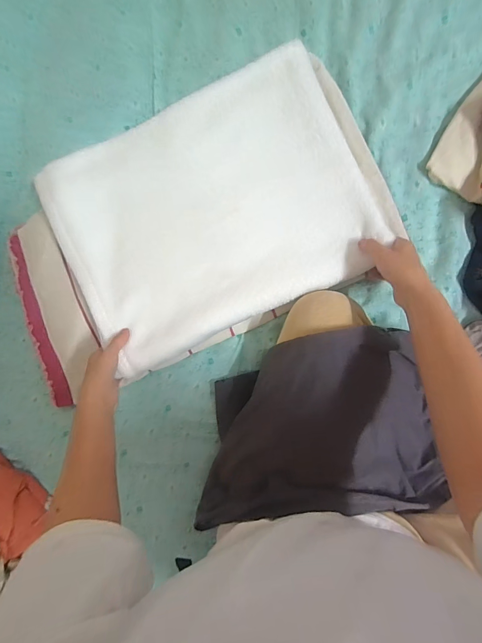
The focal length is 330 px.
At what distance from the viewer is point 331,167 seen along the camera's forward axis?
51.0 cm

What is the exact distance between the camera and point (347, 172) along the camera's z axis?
19.83 inches

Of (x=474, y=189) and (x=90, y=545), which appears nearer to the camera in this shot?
(x=90, y=545)

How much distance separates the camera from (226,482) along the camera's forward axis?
1.757 feet

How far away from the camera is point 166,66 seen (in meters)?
0.609

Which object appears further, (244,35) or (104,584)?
(244,35)

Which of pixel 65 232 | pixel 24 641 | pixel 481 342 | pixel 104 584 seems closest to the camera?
pixel 24 641

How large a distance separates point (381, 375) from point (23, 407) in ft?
2.072

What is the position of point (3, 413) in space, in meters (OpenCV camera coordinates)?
(-0.457, 0.176, 0.627)

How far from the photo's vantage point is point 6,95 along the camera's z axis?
66.0cm

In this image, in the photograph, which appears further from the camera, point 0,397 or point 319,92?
point 0,397

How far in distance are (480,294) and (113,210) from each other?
0.611m

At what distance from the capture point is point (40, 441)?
61.5cm

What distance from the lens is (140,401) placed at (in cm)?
59.7

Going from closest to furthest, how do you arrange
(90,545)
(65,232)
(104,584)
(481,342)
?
(104,584) < (90,545) < (481,342) < (65,232)

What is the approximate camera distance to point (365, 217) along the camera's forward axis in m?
0.489

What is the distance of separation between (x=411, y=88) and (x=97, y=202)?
1.815 ft

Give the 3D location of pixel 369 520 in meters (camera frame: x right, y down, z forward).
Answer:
(0.178, 0.275, 0.451)

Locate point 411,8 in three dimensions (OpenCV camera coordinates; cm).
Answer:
(28.0, -51.5, 53.6)

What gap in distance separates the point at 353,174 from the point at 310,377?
0.317m

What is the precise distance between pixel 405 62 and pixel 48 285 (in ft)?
2.371

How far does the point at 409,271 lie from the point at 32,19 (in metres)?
0.864

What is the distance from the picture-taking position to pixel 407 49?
535mm
